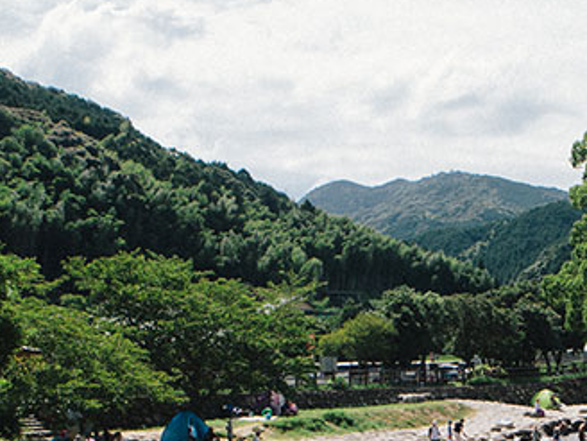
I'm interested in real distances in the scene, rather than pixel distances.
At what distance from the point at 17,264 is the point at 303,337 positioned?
50.3ft

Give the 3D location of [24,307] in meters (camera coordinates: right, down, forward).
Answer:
(-9.23, 3.23, 32.51)

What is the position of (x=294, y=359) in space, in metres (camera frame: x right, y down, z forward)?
(0.16, 7.01, 42.82)

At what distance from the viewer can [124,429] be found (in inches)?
1707

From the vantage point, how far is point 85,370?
3231cm

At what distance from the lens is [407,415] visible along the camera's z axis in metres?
58.0

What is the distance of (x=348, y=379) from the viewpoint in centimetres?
6990

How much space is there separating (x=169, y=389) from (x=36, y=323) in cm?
624

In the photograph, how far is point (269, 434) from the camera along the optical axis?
150ft

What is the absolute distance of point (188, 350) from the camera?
4196 cm

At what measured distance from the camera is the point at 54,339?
32.5 metres

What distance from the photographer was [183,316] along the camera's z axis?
42411mm

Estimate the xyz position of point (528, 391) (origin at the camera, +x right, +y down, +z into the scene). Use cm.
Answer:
(2123, 1547, 7319)

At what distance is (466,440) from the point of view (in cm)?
5035
